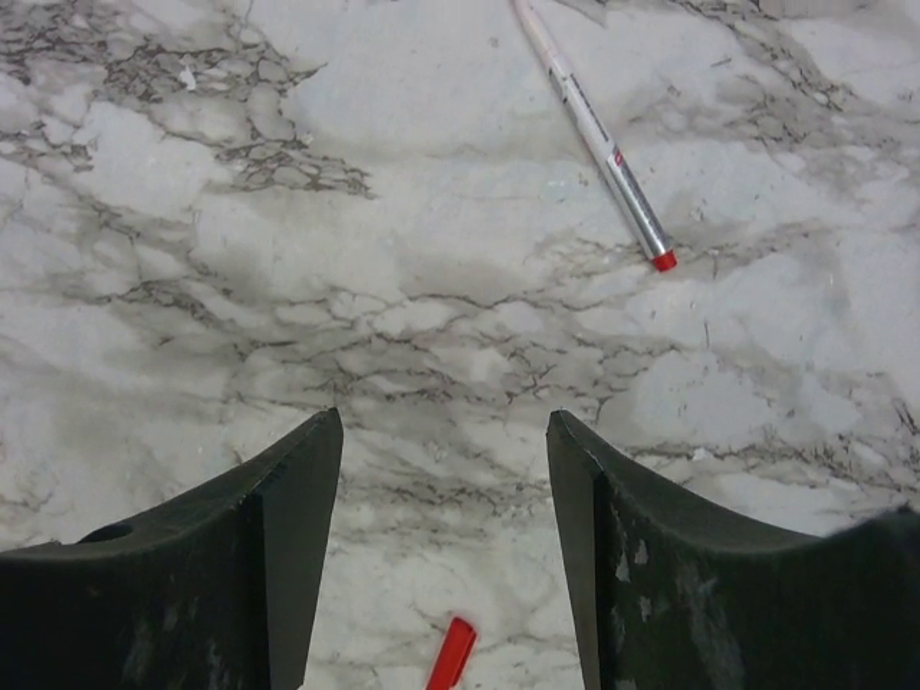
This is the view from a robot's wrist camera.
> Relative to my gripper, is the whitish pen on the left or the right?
Right for the whitish pen.
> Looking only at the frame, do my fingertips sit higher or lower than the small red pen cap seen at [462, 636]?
The fingertips are higher in the frame.
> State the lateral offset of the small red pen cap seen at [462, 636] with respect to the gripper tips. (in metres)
0.005 meters to the right, approximately.
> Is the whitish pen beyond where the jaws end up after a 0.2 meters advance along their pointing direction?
No.
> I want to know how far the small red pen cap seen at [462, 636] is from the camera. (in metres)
Depth: 0.266 meters.
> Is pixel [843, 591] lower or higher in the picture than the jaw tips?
Pixel [843, 591] is lower in the picture.
